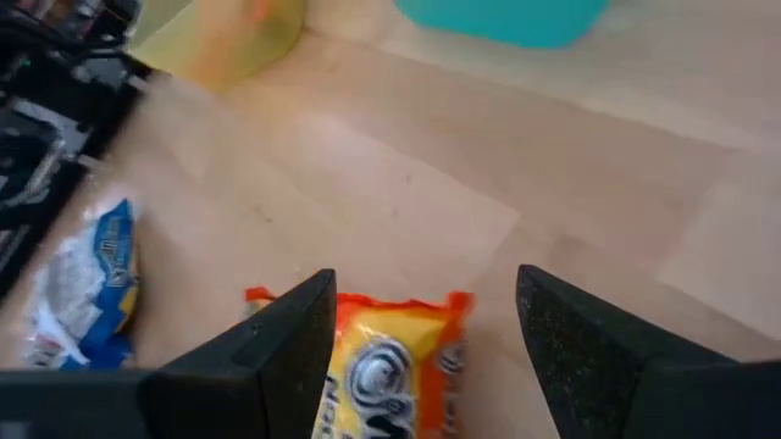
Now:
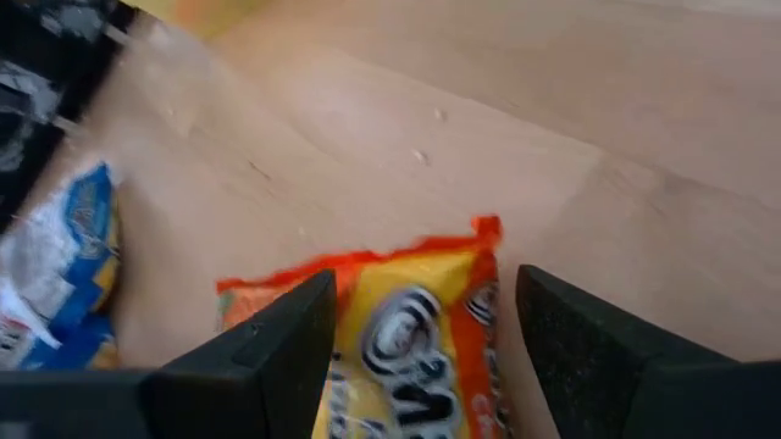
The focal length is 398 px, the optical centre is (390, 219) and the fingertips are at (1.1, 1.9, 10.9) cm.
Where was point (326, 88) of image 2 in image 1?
[319, 146]
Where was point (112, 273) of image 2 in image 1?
[133, 299]
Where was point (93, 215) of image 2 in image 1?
[116, 247]
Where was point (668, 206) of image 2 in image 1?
[559, 258]
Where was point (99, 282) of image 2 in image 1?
[122, 307]
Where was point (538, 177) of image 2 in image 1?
[473, 233]
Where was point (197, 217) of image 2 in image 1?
[210, 251]
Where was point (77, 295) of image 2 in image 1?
[103, 318]
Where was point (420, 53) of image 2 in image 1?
[392, 123]
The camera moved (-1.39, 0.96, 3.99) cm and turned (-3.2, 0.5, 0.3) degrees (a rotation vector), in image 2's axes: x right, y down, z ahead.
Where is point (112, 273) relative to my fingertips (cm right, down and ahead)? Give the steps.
Same point in image 1: (133, 299)
Lens distortion: small
Without the rotation = (133, 299) rotated by (3.2, -0.5, -0.3) degrees = (131, 278)
Disparity in x = 131 - 112 = 19 px
Pixels from centre = 131 - 390 = -259 px
Depth = (focal length · move right - pixels from centre · move ahead) / disparity = (398 · (-1.39) - (-259) · 3.99) / 19 = (-553.22 - (-1033.41)) / 19 = 480.19 / 19 = 25.3 cm
Right of the camera ≈ -17.8 cm
Down from the camera ≈ 3.5 cm
From the fingertips = (right, down, depth) - fingertips = (-17.8, 3.5, 25.3) - (1.1, 1.9, 10.9) = (-18.9, 1.6, 14.4) cm
Between the fingers? no
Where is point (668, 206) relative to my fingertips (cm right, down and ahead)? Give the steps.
Same point in image 1: (559, 258)
Lens distortion: small
Without the rotation = (559, 258) rotated by (3.2, -0.5, -0.3) degrees = (554, 235)
Disparity in x = 554 - 668 = -114 px
Pixels from centre = 554 - 390 = 164 px
Depth = (focal length · move right - pixels from centre · move ahead) / disparity = (398 · (-1.39) - 164 · 3.99) / (-114) = (-553.22 - 654.36) / (-114) = -1207.58 / (-114) = 10.6 cm
Right of the camera = (x - centre x) · depth / focal length = (668 - 390) · 10.6 / 398 = 7.4 cm
Down from the camera = (y - centre y) · depth / focal length = (206 - 219) · 10.6 / 398 = -0.3 cm
From the fingertips = (right, down, depth) - fingertips = (7.4, -0.3, 10.6) - (1.1, 1.9, 10.9) = (6.3, -2.2, -0.3) cm
Between the fingers? no
